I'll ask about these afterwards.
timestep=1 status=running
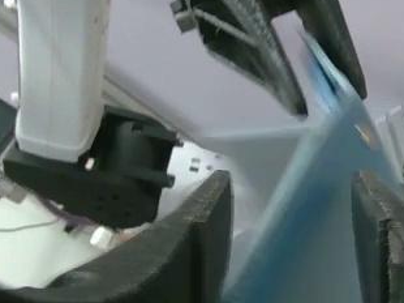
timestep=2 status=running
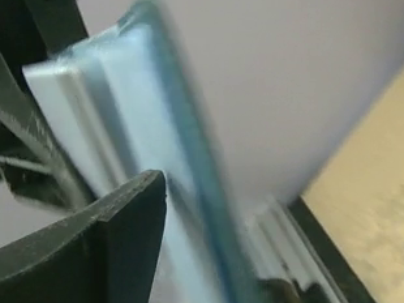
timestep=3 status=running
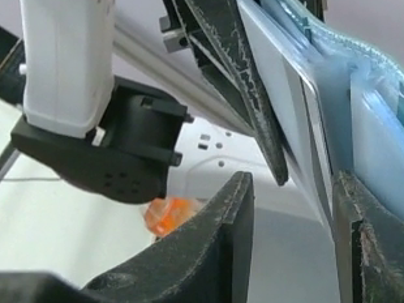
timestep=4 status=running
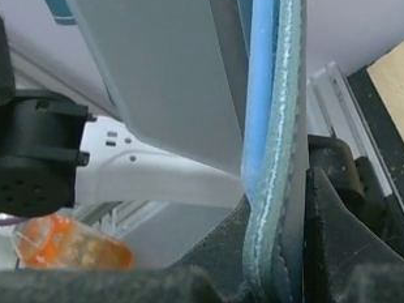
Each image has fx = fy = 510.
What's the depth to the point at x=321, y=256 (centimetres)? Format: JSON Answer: {"result_cm": 8.1}
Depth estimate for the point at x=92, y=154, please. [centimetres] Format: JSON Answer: {"result_cm": 43.6}
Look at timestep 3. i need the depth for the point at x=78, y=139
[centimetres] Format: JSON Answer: {"result_cm": 44.2}
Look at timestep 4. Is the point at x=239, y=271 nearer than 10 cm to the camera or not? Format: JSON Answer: {"result": true}
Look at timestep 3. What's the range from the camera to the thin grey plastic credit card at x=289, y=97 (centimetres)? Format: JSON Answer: {"result_cm": 14.7}
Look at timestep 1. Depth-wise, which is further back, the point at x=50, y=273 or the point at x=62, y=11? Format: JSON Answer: {"result": "point at x=50, y=273"}
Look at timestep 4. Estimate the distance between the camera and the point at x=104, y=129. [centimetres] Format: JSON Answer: {"result_cm": 44.7}
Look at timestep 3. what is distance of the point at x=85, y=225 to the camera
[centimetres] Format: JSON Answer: {"result_cm": 297.3}
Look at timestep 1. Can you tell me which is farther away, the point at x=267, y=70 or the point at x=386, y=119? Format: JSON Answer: {"result": "point at x=386, y=119"}
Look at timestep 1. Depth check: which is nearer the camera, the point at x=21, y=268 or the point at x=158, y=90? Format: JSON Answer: {"result": "point at x=158, y=90"}
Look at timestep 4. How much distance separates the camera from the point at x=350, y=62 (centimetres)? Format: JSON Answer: {"result_cm": 74.8}
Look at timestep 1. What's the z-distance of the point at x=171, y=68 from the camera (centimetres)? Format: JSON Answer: {"result_cm": 75.2}
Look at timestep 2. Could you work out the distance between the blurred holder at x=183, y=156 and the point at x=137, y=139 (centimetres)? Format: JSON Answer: {"result_cm": 3.5}
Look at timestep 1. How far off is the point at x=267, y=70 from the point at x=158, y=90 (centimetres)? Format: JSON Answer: {"result_cm": 59.5}
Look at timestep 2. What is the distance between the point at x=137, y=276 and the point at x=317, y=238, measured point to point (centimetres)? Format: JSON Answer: {"result_cm": 63.1}
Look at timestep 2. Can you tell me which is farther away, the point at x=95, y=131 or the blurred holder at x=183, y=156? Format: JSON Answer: {"result": "point at x=95, y=131"}
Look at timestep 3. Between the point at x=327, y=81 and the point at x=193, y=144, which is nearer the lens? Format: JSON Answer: {"result": "point at x=327, y=81"}
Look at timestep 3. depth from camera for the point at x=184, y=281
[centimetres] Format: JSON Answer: {"result_cm": 7.3}
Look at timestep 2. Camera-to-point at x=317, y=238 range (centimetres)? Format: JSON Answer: {"result_cm": 72.6}
